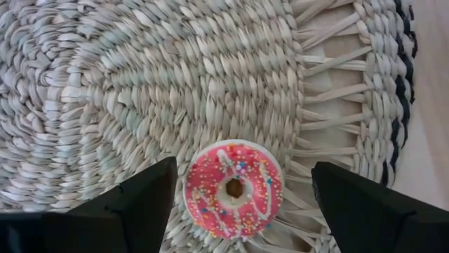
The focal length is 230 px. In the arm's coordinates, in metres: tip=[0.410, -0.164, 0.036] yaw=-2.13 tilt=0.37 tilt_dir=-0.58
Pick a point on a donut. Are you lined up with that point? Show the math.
Donut: pixel (233, 190)
Going straight down, the gripper lands at: (247, 168)
Gap right in the picture: about -0.007 m
Gap up in the picture: about -0.010 m
Picture right, in the arm's axes = (cos(yaw), sin(yaw)) = (cos(-2.13), sin(-2.13)) = (-0.531, -0.848)
Picture up, in the arm's axes = (-sin(yaw), cos(yaw)) = (0.848, -0.531)
Move = gap right * picture right + gap up * picture up = -0.007 * (-0.531, -0.848) + (-0.010) * (0.848, -0.531) = (-0.005, 0.011) m
Goal = tip + move = (0.410, -0.164) + (-0.005, 0.011) = (0.405, -0.153) m
Length of the move = sqrt((-0.005)^2 + 0.011^2) = 0.012 m
Lined up (within 0.02 m)? 0.012 < 0.02, so yes
